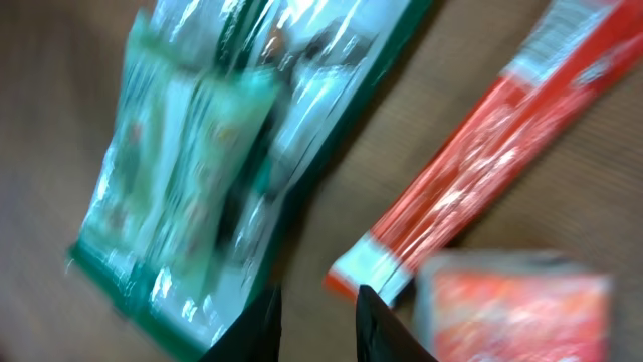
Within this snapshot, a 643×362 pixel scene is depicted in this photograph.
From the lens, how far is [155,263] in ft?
0.547

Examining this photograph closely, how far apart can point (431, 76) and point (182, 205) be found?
4.86 inches

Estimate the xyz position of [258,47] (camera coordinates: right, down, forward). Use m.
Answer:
(-0.028, -0.062, 0.152)

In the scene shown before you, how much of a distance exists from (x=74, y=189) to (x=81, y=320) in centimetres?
10.6

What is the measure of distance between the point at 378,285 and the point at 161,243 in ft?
0.349

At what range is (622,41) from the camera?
10.3 cm

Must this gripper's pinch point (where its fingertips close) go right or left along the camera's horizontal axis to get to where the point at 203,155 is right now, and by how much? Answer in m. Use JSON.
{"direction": "left", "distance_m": 0.049}

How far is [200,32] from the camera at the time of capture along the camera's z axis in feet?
0.545

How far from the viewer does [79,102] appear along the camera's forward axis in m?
0.233

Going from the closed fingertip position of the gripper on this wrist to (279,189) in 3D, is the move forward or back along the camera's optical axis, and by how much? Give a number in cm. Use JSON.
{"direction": "forward", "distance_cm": 5.4}

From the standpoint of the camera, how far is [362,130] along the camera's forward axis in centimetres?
14.9

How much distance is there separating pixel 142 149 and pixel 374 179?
0.109 metres

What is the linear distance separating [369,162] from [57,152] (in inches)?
9.73

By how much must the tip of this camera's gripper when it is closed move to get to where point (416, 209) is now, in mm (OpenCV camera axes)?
(40, -23, 36)

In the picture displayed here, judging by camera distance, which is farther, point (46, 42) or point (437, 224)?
point (46, 42)

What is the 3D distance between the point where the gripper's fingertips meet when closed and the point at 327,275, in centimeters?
6.3

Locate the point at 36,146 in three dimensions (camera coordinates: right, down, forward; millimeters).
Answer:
(-229, -28, 262)

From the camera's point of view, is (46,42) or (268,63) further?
(46,42)

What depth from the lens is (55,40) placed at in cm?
23.9

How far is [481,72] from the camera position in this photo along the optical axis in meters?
0.127

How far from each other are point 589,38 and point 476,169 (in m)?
0.053

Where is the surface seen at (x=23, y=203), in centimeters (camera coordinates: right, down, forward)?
(-25.4, 2.0, 27.8)

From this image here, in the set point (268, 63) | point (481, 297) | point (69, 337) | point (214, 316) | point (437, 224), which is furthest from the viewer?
point (69, 337)

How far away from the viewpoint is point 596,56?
0.105 meters

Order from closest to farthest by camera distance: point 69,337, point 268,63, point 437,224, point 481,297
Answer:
point 481,297
point 437,224
point 268,63
point 69,337

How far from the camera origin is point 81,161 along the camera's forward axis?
0.238m
